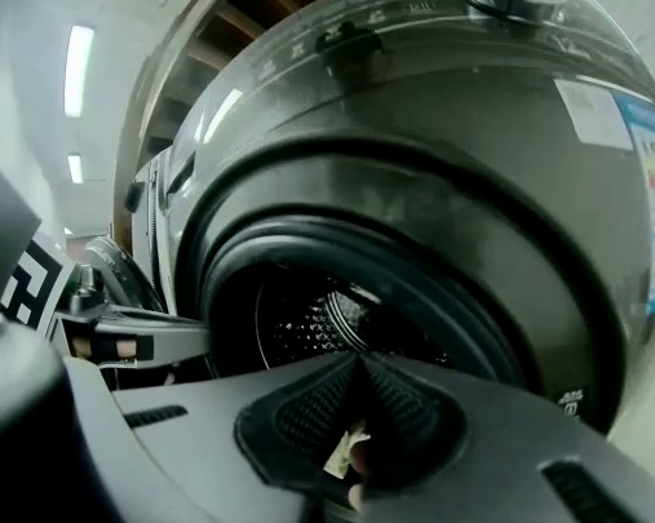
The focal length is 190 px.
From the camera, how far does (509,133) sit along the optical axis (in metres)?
0.05

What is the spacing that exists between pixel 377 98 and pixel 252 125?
0.10 m

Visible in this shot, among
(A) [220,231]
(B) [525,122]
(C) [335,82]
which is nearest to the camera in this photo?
(B) [525,122]

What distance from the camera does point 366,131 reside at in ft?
0.26

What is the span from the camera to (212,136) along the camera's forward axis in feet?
0.52

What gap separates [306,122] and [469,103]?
8.6 cm

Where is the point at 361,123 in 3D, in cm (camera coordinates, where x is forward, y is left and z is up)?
(8.4, -1.5, 7.0)

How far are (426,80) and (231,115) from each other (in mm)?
155

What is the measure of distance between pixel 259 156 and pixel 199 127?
139 mm

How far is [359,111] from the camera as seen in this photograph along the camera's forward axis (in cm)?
8.4

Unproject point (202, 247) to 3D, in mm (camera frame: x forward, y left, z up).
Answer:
(199, 136, 14)

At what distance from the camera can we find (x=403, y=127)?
74mm

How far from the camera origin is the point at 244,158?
0.421 ft

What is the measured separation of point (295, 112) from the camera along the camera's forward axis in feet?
0.34

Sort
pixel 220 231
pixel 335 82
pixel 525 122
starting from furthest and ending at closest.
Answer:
1. pixel 220 231
2. pixel 335 82
3. pixel 525 122

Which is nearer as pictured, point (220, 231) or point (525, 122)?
point (525, 122)

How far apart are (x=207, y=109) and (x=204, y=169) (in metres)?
0.08

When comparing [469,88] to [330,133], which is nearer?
[469,88]

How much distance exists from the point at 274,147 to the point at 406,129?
0.08 meters

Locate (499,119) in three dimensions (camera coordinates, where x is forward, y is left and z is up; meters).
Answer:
(0.050, -0.068, 0.060)

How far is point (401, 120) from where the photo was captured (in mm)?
74

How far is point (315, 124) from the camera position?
97mm

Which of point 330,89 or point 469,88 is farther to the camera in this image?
point 330,89
